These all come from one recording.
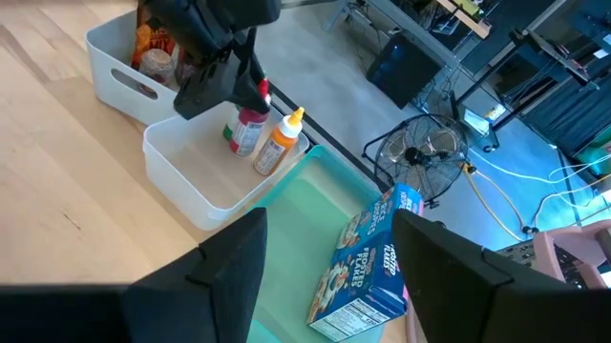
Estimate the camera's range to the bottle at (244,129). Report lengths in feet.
1.3

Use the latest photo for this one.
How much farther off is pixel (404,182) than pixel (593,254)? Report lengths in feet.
4.6

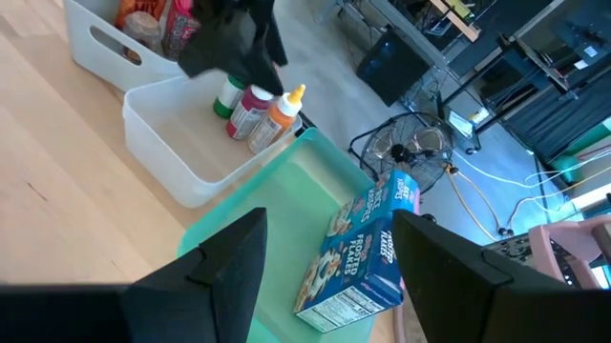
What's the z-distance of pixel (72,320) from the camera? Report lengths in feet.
0.1

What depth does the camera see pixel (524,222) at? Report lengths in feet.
9.7

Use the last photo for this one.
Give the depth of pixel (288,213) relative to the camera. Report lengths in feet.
1.3

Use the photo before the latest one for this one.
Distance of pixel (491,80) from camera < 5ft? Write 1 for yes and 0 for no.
0

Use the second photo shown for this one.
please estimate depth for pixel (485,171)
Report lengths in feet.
10.3

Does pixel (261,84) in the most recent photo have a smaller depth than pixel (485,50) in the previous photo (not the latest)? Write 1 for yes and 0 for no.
1

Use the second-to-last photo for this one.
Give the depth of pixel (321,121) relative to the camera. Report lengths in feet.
6.8

